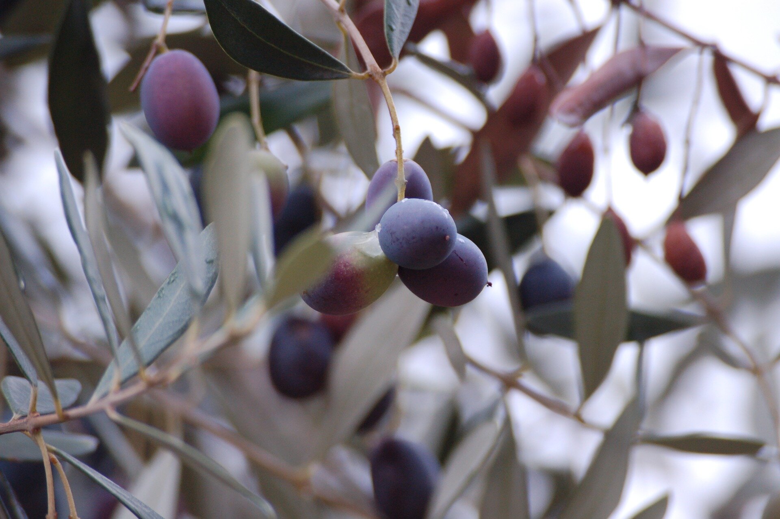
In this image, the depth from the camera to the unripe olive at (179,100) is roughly 24.2 cm.
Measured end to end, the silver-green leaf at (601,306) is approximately 4.8 cm.
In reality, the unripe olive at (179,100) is 1.8 cm wide.
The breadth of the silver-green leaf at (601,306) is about 1.4 cm.
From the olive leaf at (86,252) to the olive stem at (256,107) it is 6.3 cm.
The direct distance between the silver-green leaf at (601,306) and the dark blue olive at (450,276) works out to 8.3 cm.
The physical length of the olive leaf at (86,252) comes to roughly 4.3 cm.
